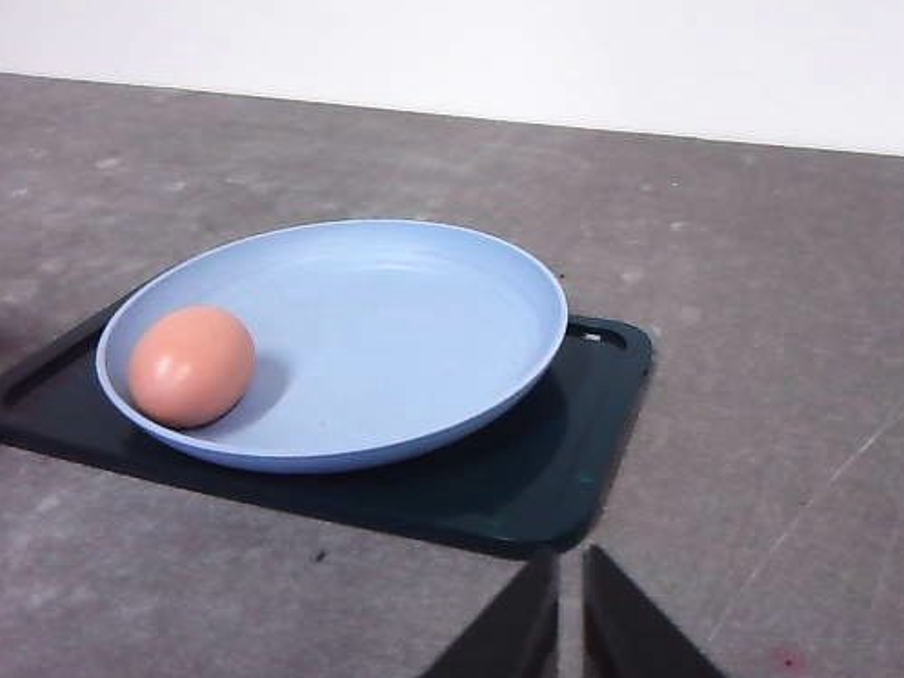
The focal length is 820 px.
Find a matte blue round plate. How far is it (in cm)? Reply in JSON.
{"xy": [402, 331], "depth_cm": 39.8}
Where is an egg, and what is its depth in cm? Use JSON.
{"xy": [193, 362], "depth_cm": 31.8}
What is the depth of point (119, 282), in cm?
45.5
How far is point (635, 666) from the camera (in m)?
0.086
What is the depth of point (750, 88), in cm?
68.1
